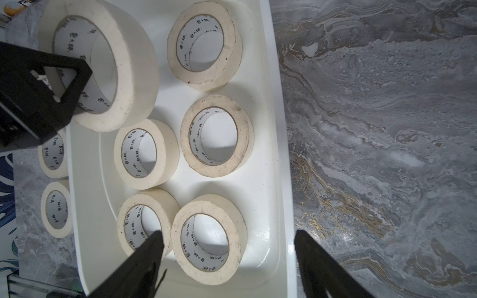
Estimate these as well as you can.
In the camera picture, the jaws need to travel toward the roll located at (206, 17) by going up.
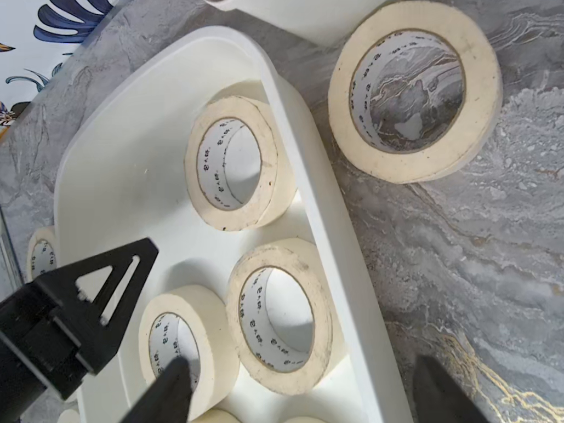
In the camera picture, the jaws need to travel toward the roll located at (408, 25) by going up.
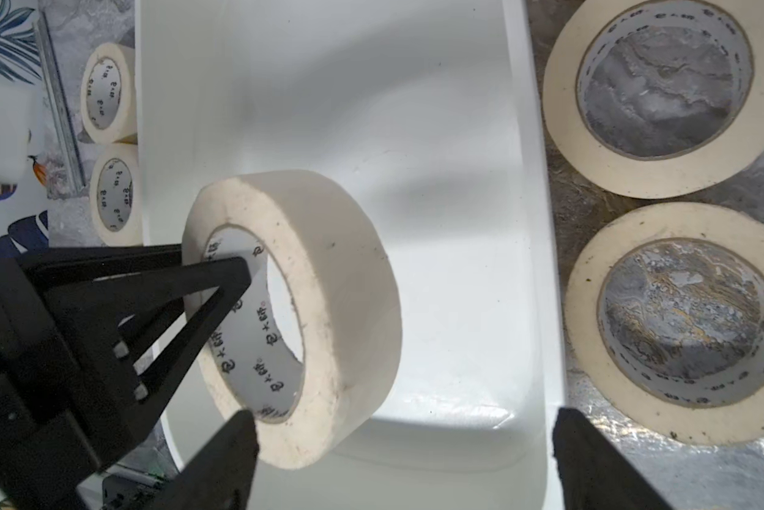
In the camera picture, the jaws need to travel toward the roll located at (284, 217) by going up.
